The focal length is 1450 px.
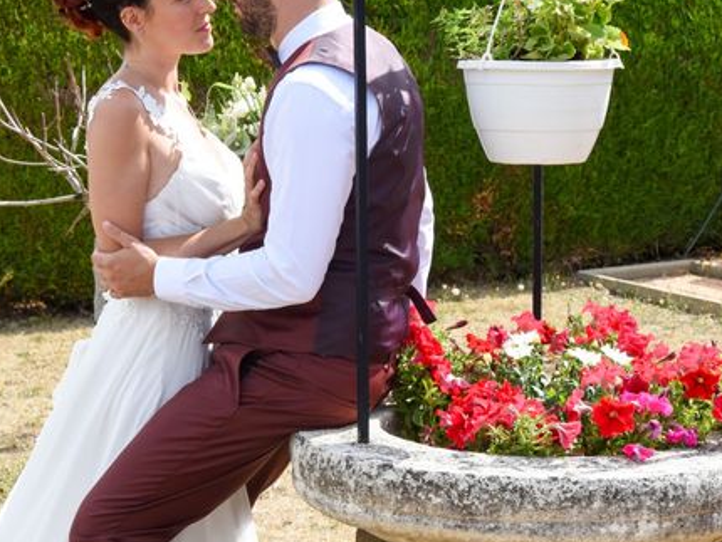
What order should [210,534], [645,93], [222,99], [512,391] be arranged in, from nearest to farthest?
[512,391]
[210,534]
[222,99]
[645,93]

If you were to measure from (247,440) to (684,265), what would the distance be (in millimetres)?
8217

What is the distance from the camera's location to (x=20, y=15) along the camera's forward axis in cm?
882

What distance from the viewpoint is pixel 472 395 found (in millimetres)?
2898

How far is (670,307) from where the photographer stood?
950cm

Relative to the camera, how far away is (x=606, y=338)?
3.45 m

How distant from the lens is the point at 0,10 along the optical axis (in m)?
8.78

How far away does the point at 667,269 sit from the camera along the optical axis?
10.7 m

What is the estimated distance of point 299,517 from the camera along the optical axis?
18.4 feet

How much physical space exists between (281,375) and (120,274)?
47 cm

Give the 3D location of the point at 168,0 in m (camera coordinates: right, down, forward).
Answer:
(-0.46, -0.64, 3.41)

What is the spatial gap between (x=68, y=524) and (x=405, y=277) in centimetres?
107

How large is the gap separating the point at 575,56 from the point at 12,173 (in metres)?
6.36

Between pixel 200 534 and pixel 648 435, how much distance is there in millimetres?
1212

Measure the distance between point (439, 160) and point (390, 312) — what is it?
23.4ft

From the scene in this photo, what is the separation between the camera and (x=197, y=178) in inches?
134

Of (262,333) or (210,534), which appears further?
(210,534)

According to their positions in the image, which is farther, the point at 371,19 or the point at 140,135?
the point at 371,19

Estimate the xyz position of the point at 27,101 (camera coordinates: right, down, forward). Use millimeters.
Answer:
(-2079, -1057, 8930)

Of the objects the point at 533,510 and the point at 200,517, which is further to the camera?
the point at 200,517

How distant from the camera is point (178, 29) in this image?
3.44m

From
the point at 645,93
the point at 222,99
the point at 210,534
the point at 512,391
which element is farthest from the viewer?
the point at 645,93

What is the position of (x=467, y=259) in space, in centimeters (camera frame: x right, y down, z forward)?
(75, -8, 1028)
